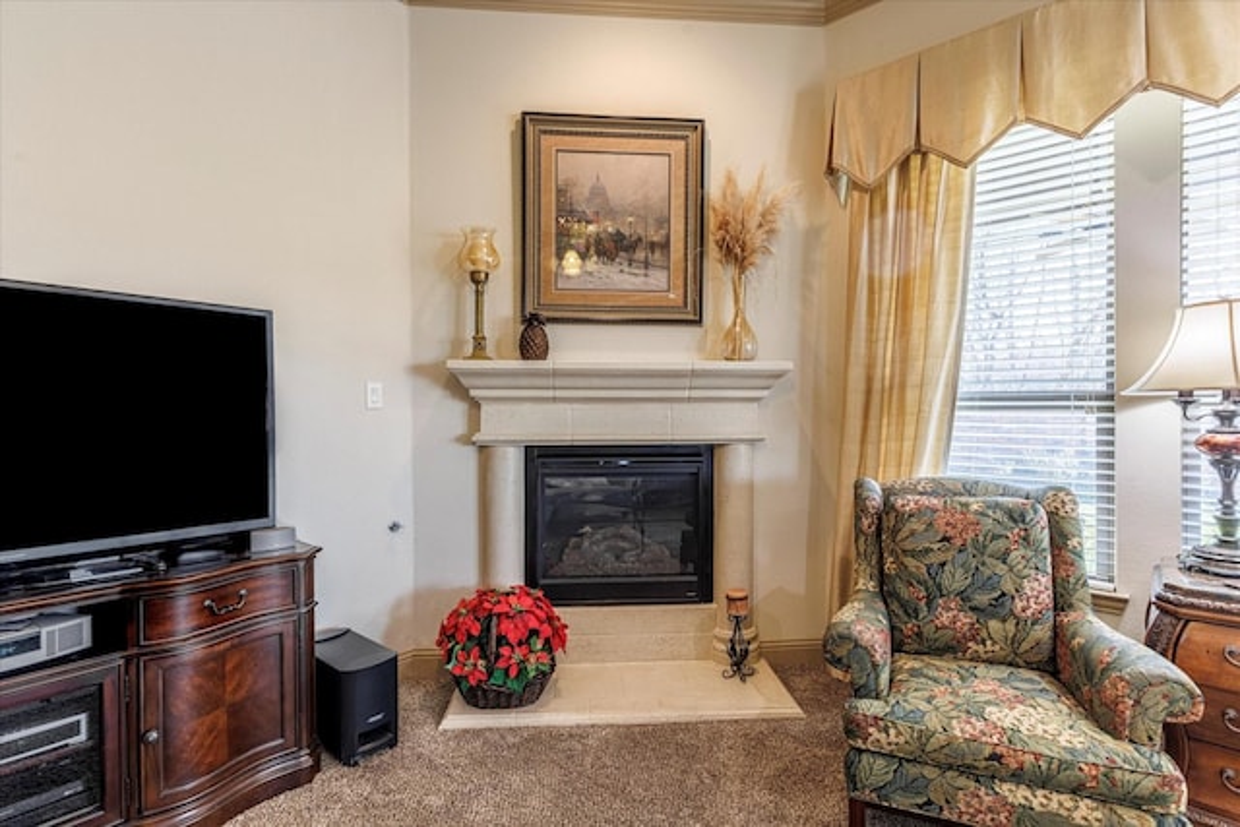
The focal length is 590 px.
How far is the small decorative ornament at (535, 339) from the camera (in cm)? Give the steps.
Edge pixels: (533, 312), (533, 360)
Physical span ≈ 21.9 cm
Span in the image = 360 − 312 = 48 px
Distance from the camera = focal length × physical span ÷ span in the image = 590 × 21.9 ÷ 48 = 269.2 cm
